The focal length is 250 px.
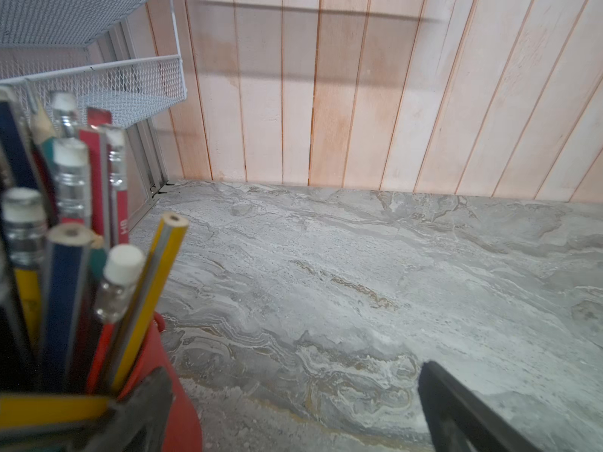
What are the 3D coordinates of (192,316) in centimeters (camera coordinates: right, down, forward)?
(-10.3, 8.0, 23.3)

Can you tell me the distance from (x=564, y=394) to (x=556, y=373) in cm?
1.6

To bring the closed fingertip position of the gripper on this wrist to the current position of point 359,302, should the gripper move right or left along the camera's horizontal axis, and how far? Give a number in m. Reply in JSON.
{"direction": "right", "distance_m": 0.060}

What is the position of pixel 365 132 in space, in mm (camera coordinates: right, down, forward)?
(103, -141, 415)

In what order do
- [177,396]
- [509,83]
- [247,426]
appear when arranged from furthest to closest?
[509,83] > [247,426] > [177,396]

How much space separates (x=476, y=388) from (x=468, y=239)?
0.20 meters

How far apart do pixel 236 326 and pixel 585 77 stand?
1.889 ft

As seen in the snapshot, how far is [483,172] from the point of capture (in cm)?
45.7

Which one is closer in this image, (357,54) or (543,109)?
(357,54)

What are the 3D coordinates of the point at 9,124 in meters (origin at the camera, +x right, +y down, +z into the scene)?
(-0.070, -0.023, 0.059)

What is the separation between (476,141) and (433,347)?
359mm

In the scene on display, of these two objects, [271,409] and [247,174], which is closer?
[271,409]

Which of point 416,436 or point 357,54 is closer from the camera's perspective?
point 416,436

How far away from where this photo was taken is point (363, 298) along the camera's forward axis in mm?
258

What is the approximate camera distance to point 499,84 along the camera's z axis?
390mm

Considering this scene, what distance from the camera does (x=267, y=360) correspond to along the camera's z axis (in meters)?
0.20

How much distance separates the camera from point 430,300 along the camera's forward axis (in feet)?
0.85

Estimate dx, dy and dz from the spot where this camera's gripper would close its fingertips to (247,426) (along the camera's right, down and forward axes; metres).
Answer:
(-0.035, 0.076, 0.076)

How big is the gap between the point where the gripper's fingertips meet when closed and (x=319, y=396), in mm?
115

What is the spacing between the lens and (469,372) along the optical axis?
0.677ft

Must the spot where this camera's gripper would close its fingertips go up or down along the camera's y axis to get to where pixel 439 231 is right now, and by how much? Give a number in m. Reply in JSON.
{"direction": "up", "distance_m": 0.045}

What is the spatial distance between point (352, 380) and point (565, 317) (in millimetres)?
230

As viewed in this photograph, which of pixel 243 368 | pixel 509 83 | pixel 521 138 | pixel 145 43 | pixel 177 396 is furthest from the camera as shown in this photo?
pixel 521 138

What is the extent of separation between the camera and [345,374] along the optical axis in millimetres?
200

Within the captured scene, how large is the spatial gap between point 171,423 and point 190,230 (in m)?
0.25

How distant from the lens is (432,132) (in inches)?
16.66

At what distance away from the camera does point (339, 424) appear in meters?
0.17
